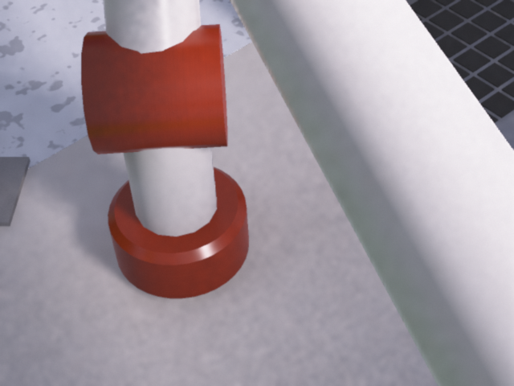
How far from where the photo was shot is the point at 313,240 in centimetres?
48.6

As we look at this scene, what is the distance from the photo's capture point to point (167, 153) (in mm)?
405

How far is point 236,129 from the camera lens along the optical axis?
1.795ft

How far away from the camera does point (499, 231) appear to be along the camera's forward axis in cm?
18.4

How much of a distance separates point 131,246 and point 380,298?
0.415 ft

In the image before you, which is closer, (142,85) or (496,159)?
(496,159)

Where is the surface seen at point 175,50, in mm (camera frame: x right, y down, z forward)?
(-34, -59, 381)

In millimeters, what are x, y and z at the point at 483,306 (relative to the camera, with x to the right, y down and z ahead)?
(44, 22, 177)

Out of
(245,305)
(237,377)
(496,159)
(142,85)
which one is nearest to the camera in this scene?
(496,159)

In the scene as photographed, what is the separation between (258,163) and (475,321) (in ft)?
1.160

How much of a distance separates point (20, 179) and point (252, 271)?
0.148 metres

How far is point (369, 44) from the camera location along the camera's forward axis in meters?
0.218

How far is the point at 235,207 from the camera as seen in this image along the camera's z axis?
0.456 m

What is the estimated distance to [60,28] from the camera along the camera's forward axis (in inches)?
24.50

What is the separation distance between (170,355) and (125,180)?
0.401ft

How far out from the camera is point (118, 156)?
53.5cm

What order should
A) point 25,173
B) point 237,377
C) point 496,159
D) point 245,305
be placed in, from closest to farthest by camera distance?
point 496,159, point 237,377, point 245,305, point 25,173

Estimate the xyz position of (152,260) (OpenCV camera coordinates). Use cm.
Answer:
(-5.0, 3.3, 44.0)

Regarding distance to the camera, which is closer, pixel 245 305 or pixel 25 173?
pixel 245 305

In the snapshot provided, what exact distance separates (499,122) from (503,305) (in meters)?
0.366

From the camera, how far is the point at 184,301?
46.2 cm

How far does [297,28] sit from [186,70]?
0.153 meters

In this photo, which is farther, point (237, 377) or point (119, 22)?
point (237, 377)
